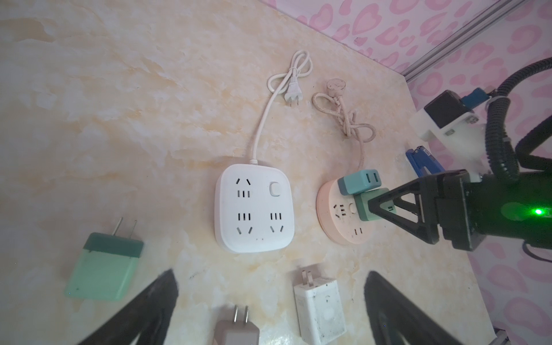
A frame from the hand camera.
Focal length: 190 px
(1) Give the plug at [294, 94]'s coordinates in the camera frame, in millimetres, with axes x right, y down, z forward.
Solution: (44, -127, 336)
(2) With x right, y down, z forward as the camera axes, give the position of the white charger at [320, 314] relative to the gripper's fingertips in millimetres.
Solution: (63, 107, 135)
